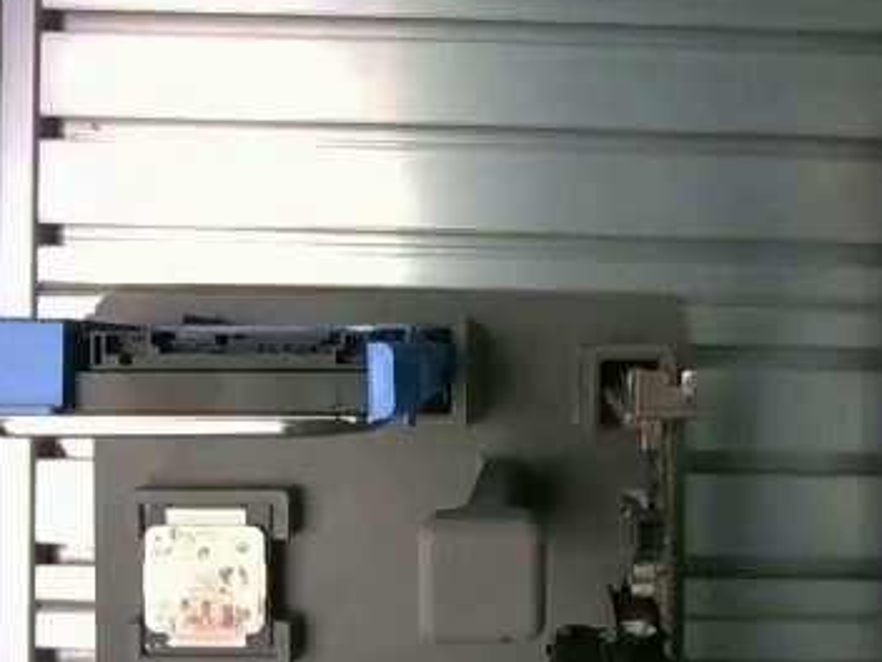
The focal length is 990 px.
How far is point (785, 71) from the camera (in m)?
0.368
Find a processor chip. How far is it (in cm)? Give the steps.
Pixel: (201, 565)
Endpoints: (205, 522), (205, 648)
Size in pixels = 648 - 522 = 126 px
Actual size ≈ 4.5 cm
Distance from the camera = focal length * actual size / size in pixels = 990 * 4.5 / 126 = 35.4 cm
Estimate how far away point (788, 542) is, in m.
0.374
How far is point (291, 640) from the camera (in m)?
0.357
